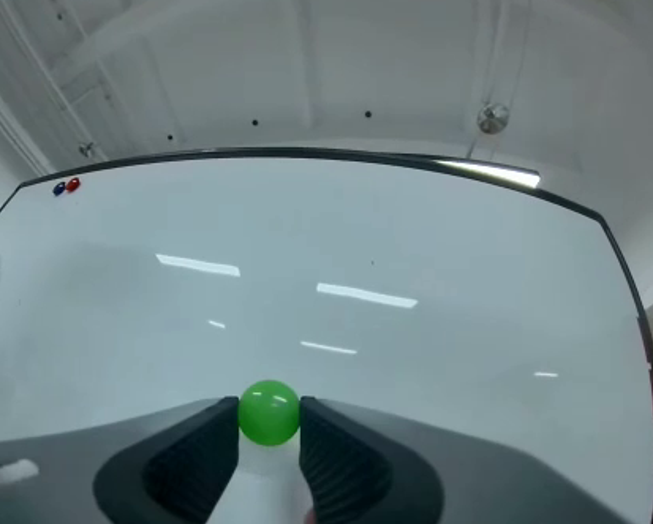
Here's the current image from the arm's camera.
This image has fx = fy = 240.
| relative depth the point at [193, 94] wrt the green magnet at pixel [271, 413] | 1.598 metres. |
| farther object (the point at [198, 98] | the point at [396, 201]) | The point at [198, 98]. |
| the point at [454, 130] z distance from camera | 1.912 metres. |
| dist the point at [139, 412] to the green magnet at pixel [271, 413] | 0.099 metres. |
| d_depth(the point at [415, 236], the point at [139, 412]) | 0.094 metres. |
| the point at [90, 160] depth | 1.337 metres. |
